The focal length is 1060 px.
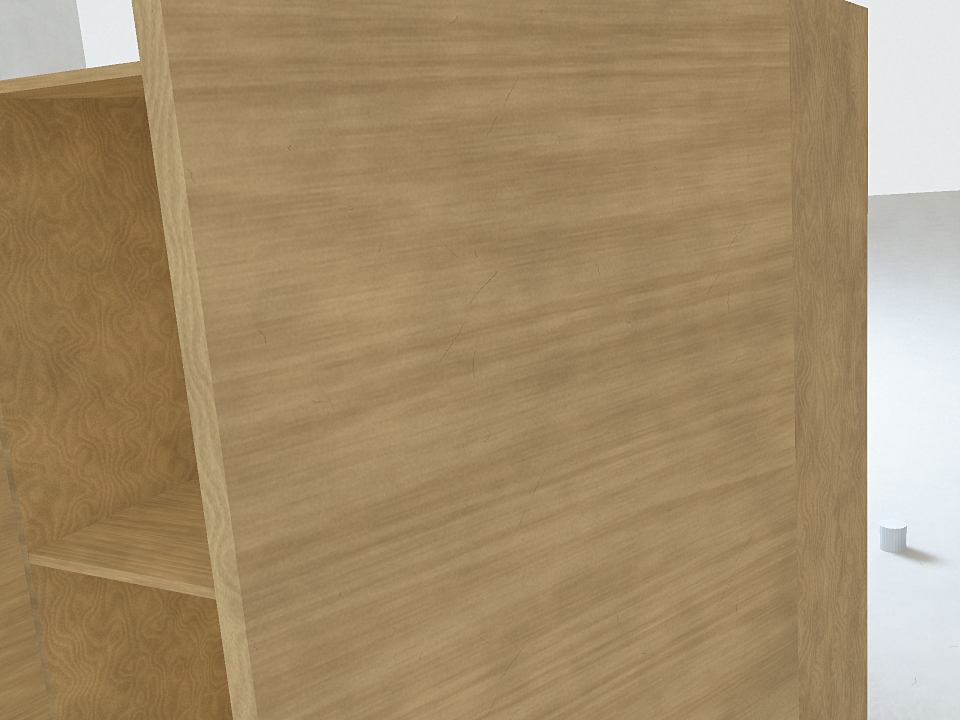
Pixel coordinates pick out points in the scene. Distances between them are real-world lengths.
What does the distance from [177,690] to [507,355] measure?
53.2cm

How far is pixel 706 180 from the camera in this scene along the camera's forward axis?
1.048ft

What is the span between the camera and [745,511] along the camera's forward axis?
0.35m

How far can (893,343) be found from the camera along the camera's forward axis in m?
2.10

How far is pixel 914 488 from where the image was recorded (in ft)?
4.34

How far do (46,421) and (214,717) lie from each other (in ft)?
0.86

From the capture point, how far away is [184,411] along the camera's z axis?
0.71m

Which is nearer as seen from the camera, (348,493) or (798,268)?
(348,493)

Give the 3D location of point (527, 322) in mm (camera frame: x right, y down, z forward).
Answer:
(13, -10, 279)

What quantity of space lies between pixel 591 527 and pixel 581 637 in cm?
3.3

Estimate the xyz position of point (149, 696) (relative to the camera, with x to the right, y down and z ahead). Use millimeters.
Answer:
(-216, 219, 689)

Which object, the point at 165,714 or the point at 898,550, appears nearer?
the point at 165,714

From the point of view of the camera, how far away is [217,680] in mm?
745

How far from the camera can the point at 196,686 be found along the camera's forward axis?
2.384 feet

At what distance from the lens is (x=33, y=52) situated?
564.2 cm

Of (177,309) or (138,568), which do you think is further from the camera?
(138,568)

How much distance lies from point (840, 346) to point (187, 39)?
0.36 metres
